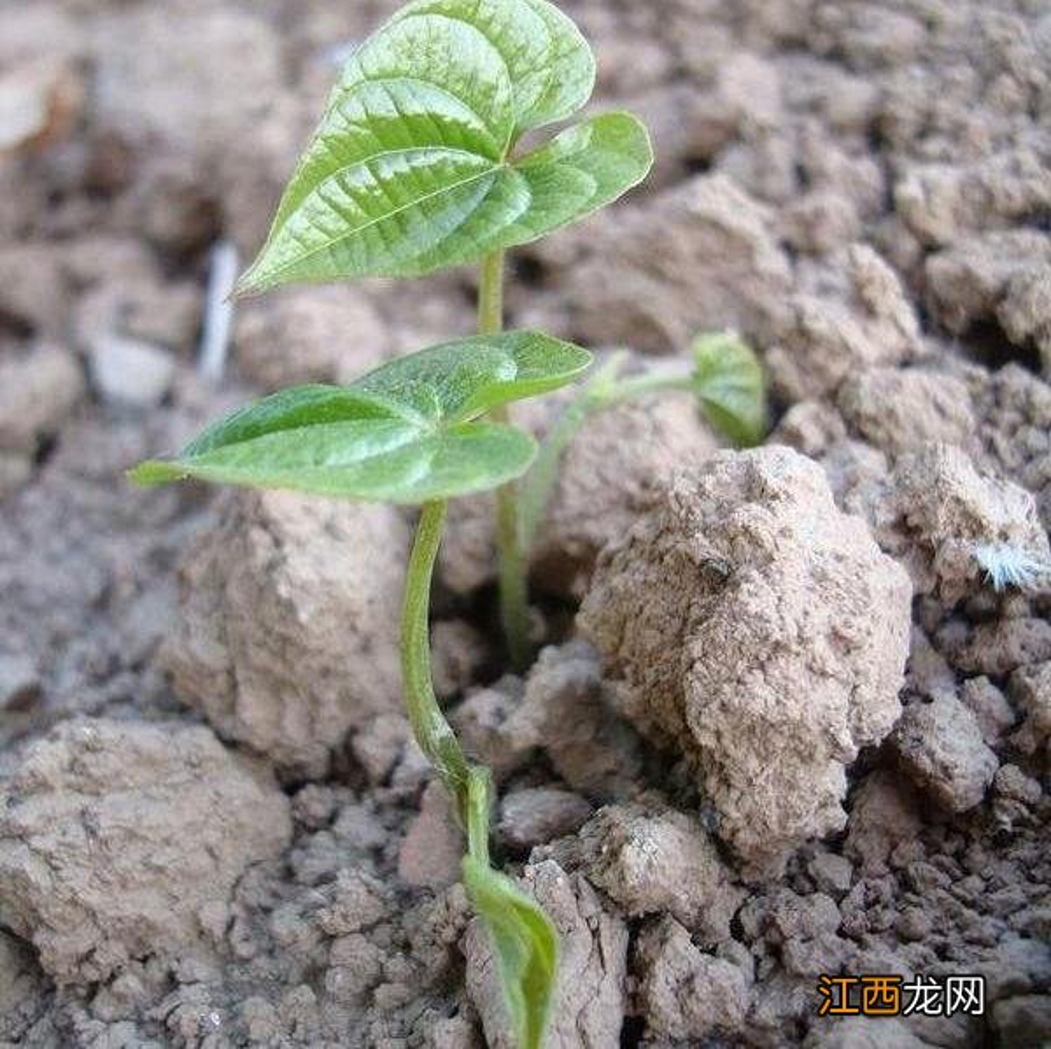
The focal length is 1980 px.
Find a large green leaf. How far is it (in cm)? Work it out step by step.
Location: (387, 428)
Endpoints: (135, 480), (587, 365)
Size in pixels = √((587 − 135)² + (480 − 365)²) = 466 px
Real size ≈ 4.2 cm
Depth = focal length × real size ÷ size in pixels = 1980 × 4.2 ÷ 466 = 17.8 cm
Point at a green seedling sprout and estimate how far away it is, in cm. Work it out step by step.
Location: (610, 387)
Endpoints: (522, 482), (757, 359)
Size in pixels = √((757 − 522)² + (482 − 359)²) = 265 px
Real size ≈ 3.0 cm
Depth = focal length × real size ÷ size in pixels = 1980 × 3.0 ÷ 265 = 22.4 cm
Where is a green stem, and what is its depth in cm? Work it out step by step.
Location: (507, 494)
Endpoints: (489, 256), (521, 669)
Size in pixels = √((521 − 489)² + (669 − 256)²) = 414 px
Real size ≈ 4.6 cm
Depth = focal length × real size ÷ size in pixels = 1980 × 4.6 ÷ 414 = 22.0 cm
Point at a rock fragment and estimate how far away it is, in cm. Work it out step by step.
Location: (755, 640)
Endpoints: (717, 454), (801, 843)
Size in pixels = √((801 − 717)² + (843 − 454)²) = 398 px
Real size ≈ 3.8 cm
Depth = focal length × real size ÷ size in pixels = 1980 × 3.8 ÷ 398 = 18.9 cm
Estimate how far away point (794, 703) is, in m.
0.184
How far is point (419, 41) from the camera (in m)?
0.192
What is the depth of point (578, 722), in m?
0.207
